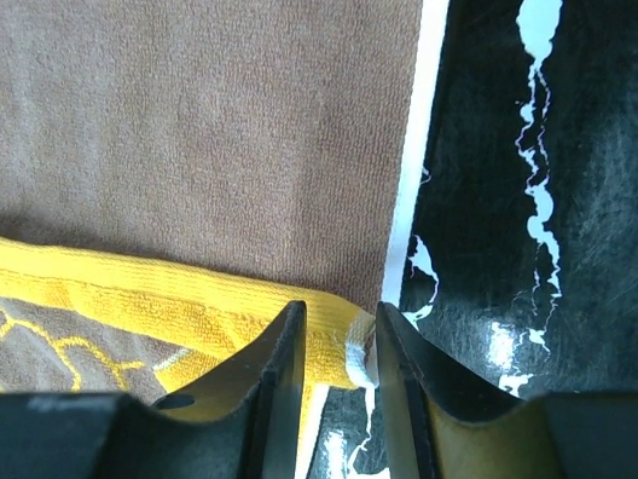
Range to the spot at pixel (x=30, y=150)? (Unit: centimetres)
about 20.2 centimetres

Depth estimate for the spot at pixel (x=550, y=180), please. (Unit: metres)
about 0.136 metres

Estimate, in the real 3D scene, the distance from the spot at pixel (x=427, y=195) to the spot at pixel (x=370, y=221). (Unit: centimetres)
about 2.1 centimetres

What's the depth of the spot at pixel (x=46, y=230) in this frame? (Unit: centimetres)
about 21.3 centimetres

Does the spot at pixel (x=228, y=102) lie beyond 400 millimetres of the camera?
no

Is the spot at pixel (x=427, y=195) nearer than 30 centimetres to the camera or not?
yes

